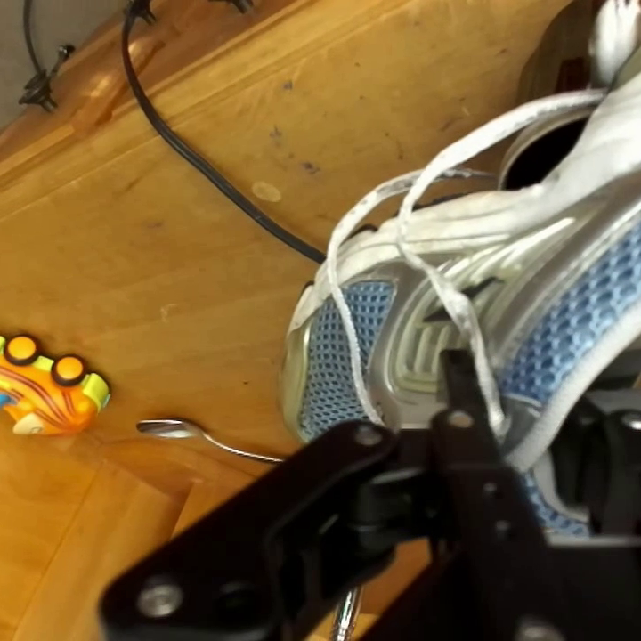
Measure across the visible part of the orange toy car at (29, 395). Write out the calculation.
Real span ≈ 7.5 cm
Edge pixels: (14, 433), (46, 357)
Span in pixels = √((46 - 14)² + (433 - 357)²) = 82 px
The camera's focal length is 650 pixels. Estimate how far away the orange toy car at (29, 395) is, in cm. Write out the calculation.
Depth = focal length × real span / span in pixels = 650 × 7.5 / 82 = 59.5 cm
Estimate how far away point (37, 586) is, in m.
0.681
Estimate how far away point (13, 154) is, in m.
0.484
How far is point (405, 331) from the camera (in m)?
0.185
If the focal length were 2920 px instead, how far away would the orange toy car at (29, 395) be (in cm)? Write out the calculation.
Depth = focal length × real span / span in pixels = 2920 × 7.5 / 82 = 267.1 cm
